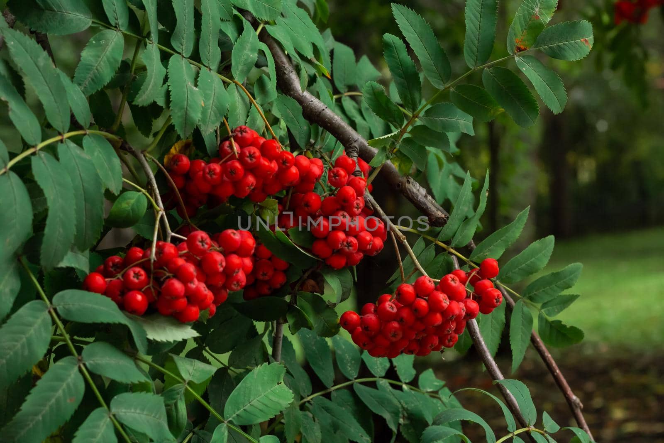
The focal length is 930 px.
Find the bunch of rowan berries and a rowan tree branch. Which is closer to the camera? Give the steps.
Bunch of rowan berries: pixel (177, 274), depth ≈ 46.7 cm
Rowan tree branch: pixel (391, 176), depth ≈ 58.9 cm
Comparison: 46.7 < 58.9
Closer: bunch of rowan berries
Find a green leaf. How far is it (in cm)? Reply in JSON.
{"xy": [56, 209], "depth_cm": 45.1}
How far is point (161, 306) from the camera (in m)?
0.47
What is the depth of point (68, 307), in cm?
45.5
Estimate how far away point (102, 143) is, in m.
0.49
